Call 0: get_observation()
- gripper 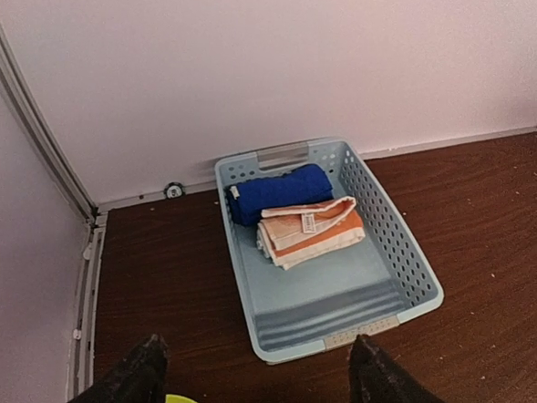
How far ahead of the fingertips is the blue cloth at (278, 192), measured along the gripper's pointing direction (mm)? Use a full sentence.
Projected onto the approach axis, the distance from the fingertips to the blue cloth at (278, 192) comes to 330 millimeters.
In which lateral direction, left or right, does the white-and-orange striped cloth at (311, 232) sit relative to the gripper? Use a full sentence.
With respect to the fingers, the white-and-orange striped cloth at (311, 232) is located on the right.
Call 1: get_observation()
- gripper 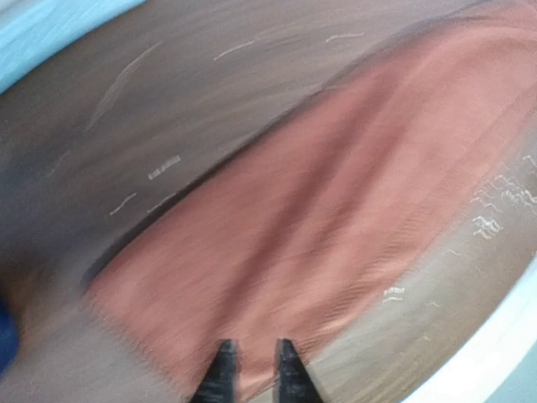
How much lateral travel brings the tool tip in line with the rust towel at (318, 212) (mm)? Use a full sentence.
The left/right gap between the gripper fingers and the rust towel at (318, 212) measures 41 millimeters to the right.
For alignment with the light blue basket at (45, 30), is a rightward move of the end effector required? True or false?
False.
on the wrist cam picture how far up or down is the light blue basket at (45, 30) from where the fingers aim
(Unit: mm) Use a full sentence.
In the eye-in-hand camera, the up/down gap between the gripper's aim and the light blue basket at (45, 30) is 120 millimeters up.
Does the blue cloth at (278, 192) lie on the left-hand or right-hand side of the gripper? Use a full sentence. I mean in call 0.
Relative to the end effector, the blue cloth at (278, 192) falls on the right.
